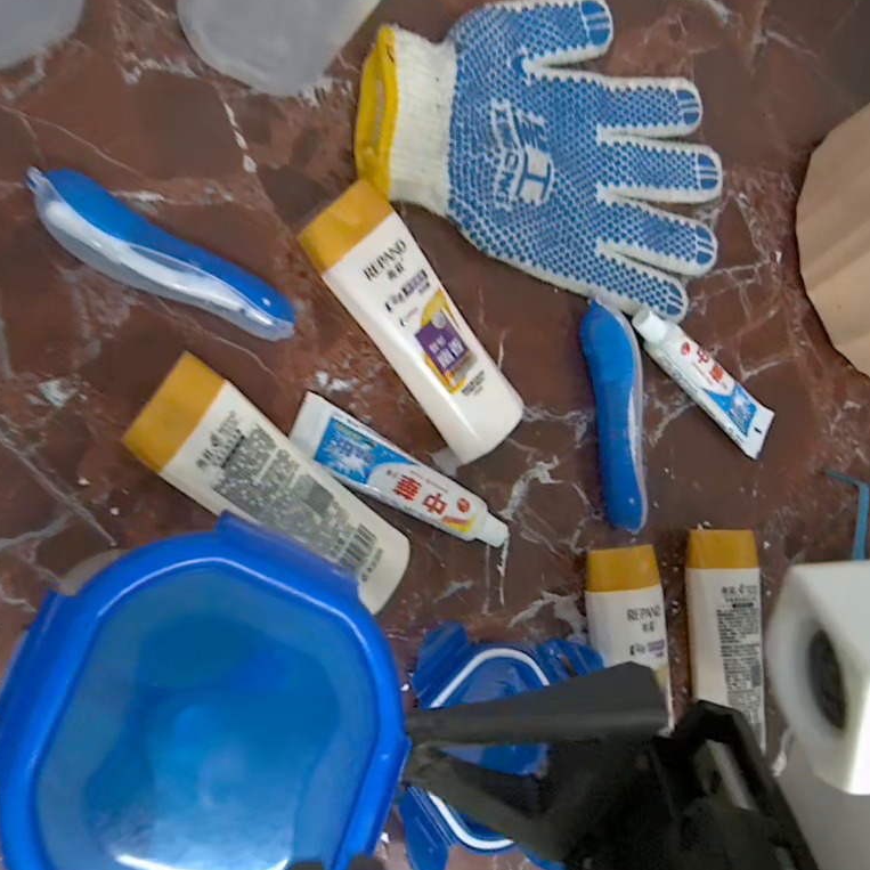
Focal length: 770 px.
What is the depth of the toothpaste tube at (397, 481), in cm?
34.0
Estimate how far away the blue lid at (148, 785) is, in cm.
14.8
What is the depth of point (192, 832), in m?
0.159
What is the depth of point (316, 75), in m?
0.321
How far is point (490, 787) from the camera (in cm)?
22.5
